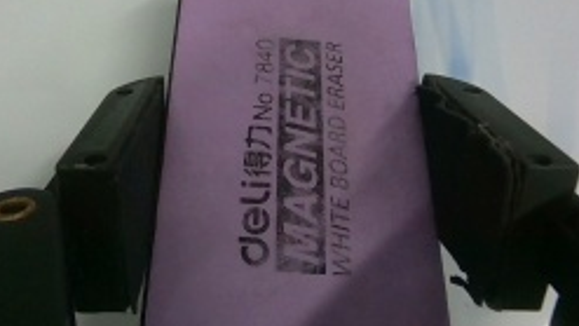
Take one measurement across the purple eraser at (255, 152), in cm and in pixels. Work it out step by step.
Physical size ≈ 4.4 cm
Edges: (165, 152), (423, 152)
Size in pixels = 423 - 165 = 258 px
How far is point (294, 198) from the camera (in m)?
0.082
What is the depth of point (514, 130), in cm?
7.4
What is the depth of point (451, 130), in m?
0.080
